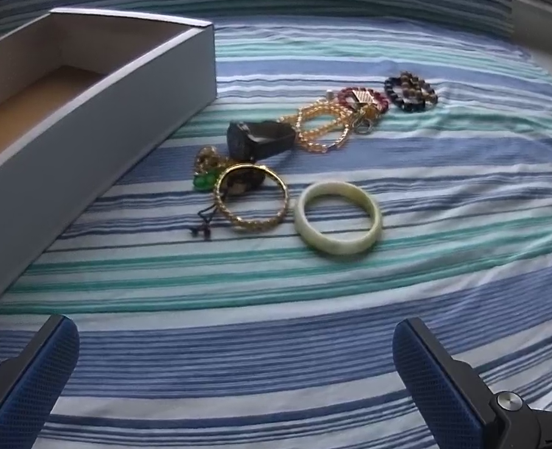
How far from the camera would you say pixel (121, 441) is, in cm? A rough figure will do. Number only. 19
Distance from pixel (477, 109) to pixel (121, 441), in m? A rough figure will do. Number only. 0.55
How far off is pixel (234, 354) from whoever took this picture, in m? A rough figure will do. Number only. 0.24
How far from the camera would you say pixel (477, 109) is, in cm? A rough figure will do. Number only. 46
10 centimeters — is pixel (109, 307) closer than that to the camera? No.
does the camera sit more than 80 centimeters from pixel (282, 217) No.
